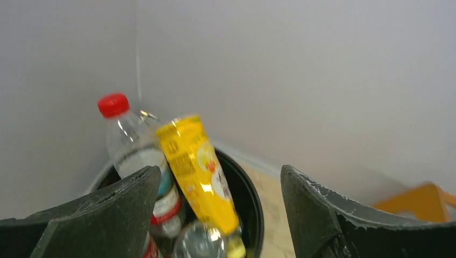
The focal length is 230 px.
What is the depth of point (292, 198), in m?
0.119
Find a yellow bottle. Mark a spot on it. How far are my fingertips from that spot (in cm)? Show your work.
Where the fingertips would meet: pixel (219, 168), depth: about 14.8 cm
Yellow bottle: pixel (189, 150), depth: about 30.3 cm
Forward = object depth - fingertip depth = 30.3 - 14.8 = 15.5 cm
Right of the fingertips: about -4.8 cm
Down from the fingertips: about 0.1 cm
Straight-line distance = sqrt(forward^2 + right^2 + down^2) = sqrt(15.5^2 + (-4.8)^2 + 0.1^2) = 16.2 cm
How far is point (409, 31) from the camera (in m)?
0.338
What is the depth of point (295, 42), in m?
0.406
